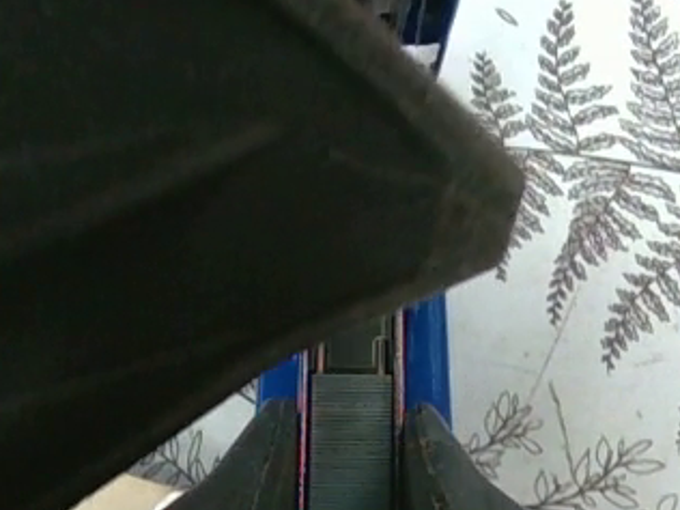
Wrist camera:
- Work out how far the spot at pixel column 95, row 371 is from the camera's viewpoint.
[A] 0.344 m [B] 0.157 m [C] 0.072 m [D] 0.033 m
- [C]
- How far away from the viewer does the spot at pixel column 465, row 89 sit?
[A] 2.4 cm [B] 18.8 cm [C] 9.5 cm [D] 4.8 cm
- [B]
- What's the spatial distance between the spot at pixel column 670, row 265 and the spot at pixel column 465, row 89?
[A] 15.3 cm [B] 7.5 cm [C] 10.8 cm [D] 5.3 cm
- [D]
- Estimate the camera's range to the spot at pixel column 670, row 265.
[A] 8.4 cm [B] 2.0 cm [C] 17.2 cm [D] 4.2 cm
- [C]
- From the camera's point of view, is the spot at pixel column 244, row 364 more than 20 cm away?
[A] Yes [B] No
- [B]
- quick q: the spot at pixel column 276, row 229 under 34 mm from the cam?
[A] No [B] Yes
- [A]
